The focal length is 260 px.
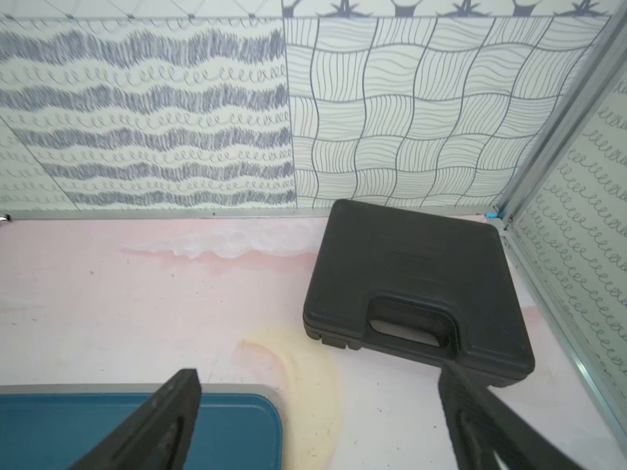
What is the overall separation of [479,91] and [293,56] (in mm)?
262

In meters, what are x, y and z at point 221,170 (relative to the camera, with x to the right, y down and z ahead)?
(-0.152, -0.100, 0.435)

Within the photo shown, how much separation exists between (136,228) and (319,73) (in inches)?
14.99

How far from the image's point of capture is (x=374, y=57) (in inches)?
13.06

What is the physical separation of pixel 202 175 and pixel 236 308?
0.716 ft

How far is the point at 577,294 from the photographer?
383mm

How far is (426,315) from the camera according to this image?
0.971 feet

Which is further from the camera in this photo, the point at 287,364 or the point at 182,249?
the point at 182,249

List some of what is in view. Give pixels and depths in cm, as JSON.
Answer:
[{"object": "black plastic case", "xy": [416, 284], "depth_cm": 30.3}]

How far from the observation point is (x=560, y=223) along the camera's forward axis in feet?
1.336

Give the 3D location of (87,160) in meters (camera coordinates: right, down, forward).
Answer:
(-0.359, -0.111, 0.422)

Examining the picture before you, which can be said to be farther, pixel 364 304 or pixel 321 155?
pixel 321 155

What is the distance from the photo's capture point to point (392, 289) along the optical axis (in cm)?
29.9

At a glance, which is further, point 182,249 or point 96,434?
point 182,249

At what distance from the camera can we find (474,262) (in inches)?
12.88

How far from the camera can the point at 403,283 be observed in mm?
304

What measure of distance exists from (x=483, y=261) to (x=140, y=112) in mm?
498

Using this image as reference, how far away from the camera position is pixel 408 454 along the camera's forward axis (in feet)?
0.840
